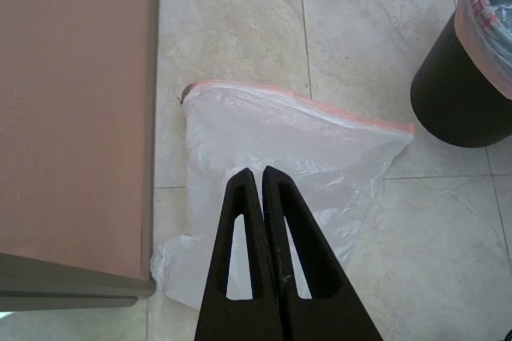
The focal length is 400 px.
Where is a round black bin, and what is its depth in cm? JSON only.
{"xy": [465, 113], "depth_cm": 63.2}
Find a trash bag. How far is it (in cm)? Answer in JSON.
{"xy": [257, 126], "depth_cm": 63.0}
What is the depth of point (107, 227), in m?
0.47
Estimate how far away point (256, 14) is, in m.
0.82
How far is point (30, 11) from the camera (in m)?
0.32
